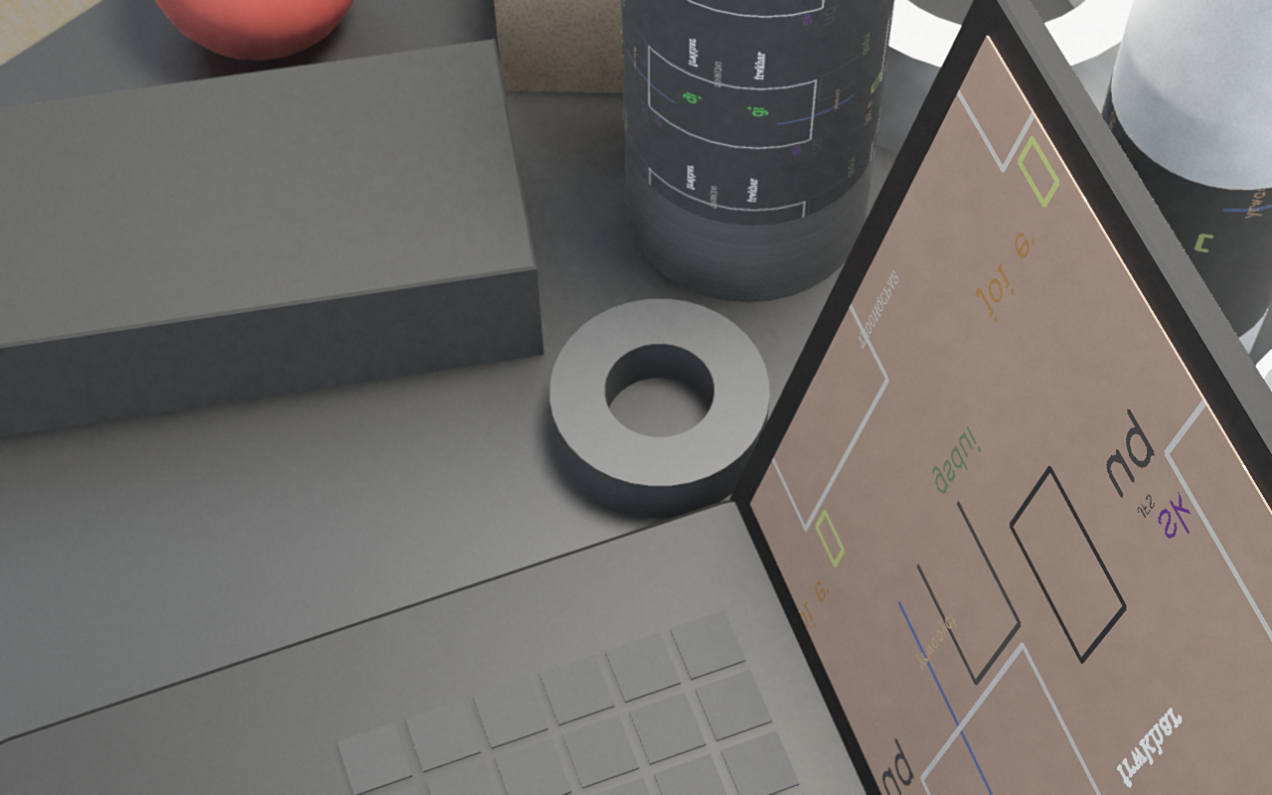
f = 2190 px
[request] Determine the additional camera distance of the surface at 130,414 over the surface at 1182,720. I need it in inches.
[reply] 8.2 inches.
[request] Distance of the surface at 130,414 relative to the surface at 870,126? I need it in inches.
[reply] 9.2 inches.
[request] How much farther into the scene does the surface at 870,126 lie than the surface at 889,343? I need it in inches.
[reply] 4.1 inches.
